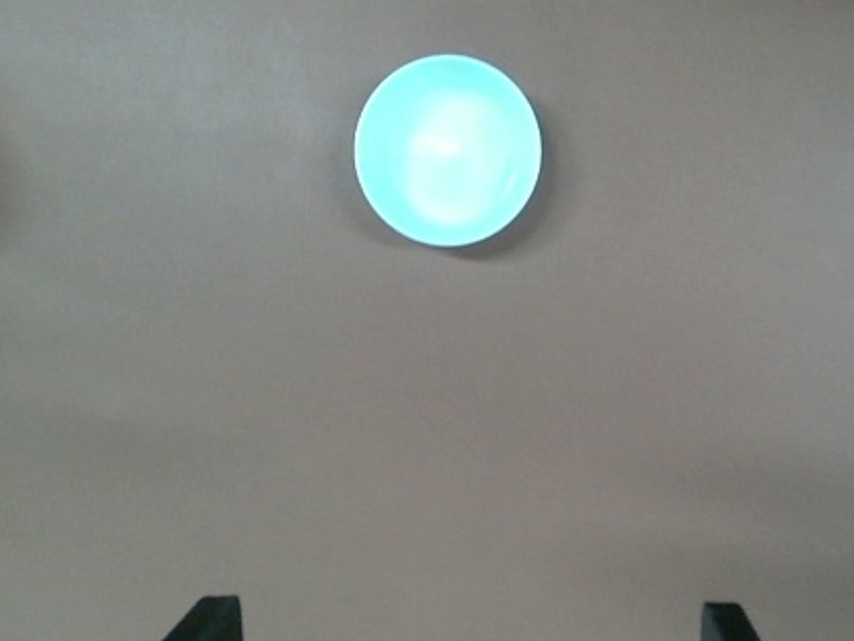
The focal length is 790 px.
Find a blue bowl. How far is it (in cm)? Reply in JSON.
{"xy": [447, 138], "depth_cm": 52.8}
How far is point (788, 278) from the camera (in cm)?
54.2
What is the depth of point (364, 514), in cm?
56.3
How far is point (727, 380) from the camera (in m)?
0.55
